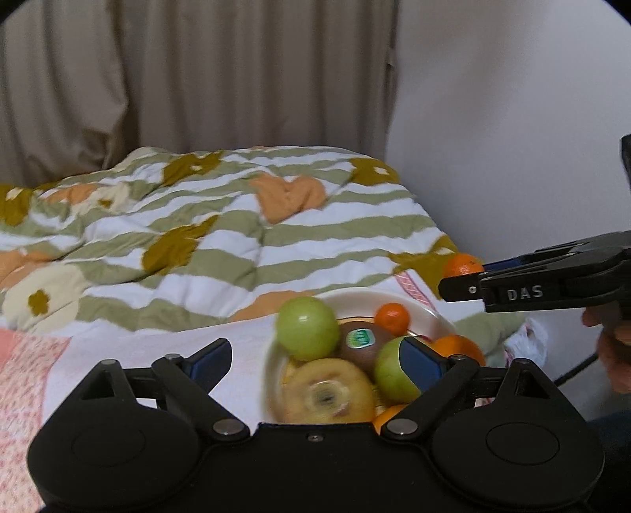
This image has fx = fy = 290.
**Measure how much further back the surface at <111, 174> is relative to the surface at <101, 374>.**
79.1cm

**Measure how much further back the surface at <310, 269> is relative to the surface at <406, 400>.**
43.2cm

**Measure how much further back the surface at <264, 216> is relative to the surface at <134, 372>.**
63.4cm

**What's the z-distance of the surface at <291, 286> from the camera?**
57.5cm

**How long would a straight line from the surface at <134, 372> to the surface at <101, 374> be?**
1.3cm

**Can you measure the surface at <264, 216> to the surface at <310, 269>?**
20.2cm

**Quick check: how far is the surface at <111, 174> from the surface at <291, 286>?**
87.5cm

